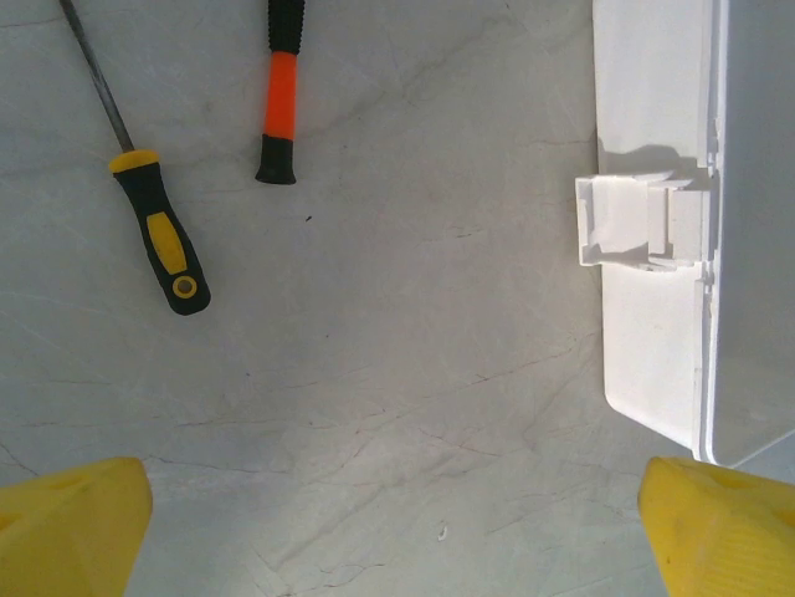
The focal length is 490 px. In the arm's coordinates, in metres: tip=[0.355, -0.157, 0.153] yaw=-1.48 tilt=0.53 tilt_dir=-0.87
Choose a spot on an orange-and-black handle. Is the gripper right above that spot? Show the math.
Orange-and-black handle: pixel (275, 152)
Where the gripper would land: (258, 338)
Gap right in the image ≈ 0.008 m
Gap up in the image ≈ 0.077 m
Image right, in the arm's axes = (cos(yaw), sin(yaw)) = (cos(-1.48), sin(-1.48)) = (0.091, -0.996)
Image up, in the arm's axes = (-sin(yaw), cos(yaw)) = (0.996, 0.091)
Move = gap right · image right + gap up · image up = 0.008 · (0.091, -0.996) + 0.077 · (0.996, 0.091) = (0.077, -0.001) m
Goal = tip + move = (0.355, -0.157) + (0.077, -0.001) = (0.432, -0.158) m
Distance to move = √(0.077² + (-0.001)²) = 0.077 m
Lined up (within 0.02 m)? 0.077 ≥ 0.02, so no
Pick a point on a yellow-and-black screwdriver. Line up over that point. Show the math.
Yellow-and-black screwdriver: pixel (137, 168)
Where the gripper would land: (258, 338)
Gap right in the image ≈ -0.041 m
Gap up in the image ≈ 0.069 m
Image right, in the arm's axes = (cos(yaw), sin(yaw)) = (cos(-1.48), sin(-1.48)) = (0.091, -0.996)
Image up, in the arm's axes = (-sin(yaw), cos(yaw)) = (0.996, 0.091)
Move = gap right · image right + gap up · image up = -0.041 · (0.091, -0.996) + 0.069 · (0.996, 0.091) = (0.065, 0.047) m
Goal = tip + move = (0.355, -0.157) + (0.065, 0.047) = (0.420, -0.110) m
Distance to move = √(0.065² + 0.047²) = 0.080 m
Lined up to begin with (within 0.02 m)? 0.080 ≥ 0.02, so no
